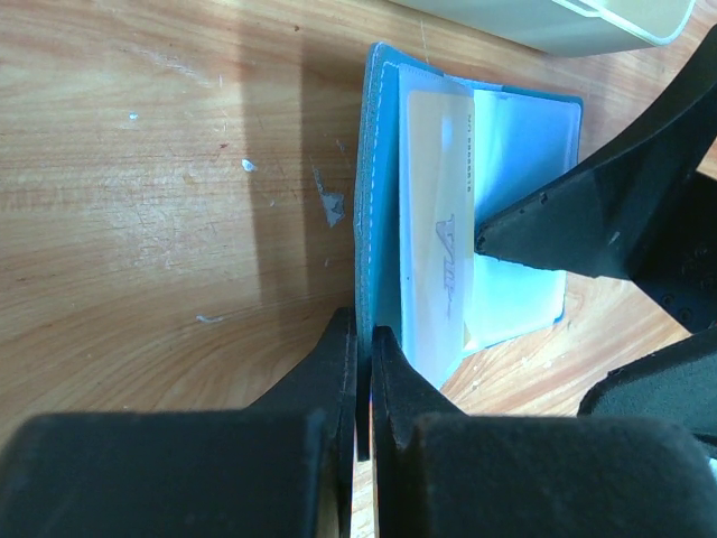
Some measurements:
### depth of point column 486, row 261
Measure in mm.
Roughly 183 mm from the viewpoint.

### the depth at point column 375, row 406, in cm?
Close to 8.6 cm.

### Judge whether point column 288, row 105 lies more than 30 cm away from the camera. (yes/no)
No

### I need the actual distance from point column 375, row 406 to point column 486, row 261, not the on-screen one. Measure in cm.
11.1 cm or so.

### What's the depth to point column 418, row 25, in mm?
150 mm from the camera.

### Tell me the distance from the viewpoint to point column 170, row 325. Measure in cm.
The depth is 11.7 cm.

